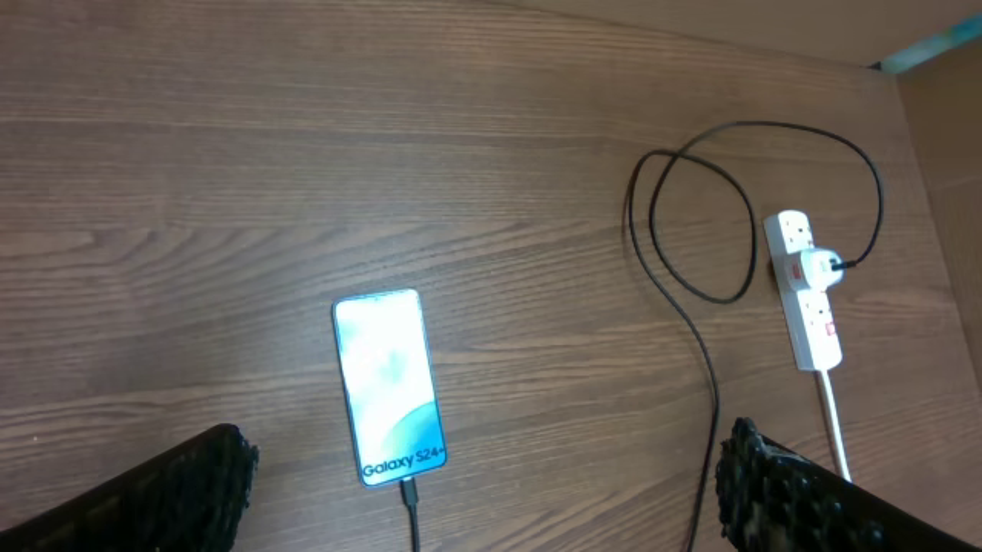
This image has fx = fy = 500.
I'd like the real length of the phone, please.
A: 29.6 cm
B: 15.7 cm
C: 55.6 cm
D: 104.4 cm
B
14 cm: is the phone wider than that?
A: No
B: Yes
A
What's the z-distance of the phone from the camera?
A: 29.4 cm
B: 43.1 cm
B
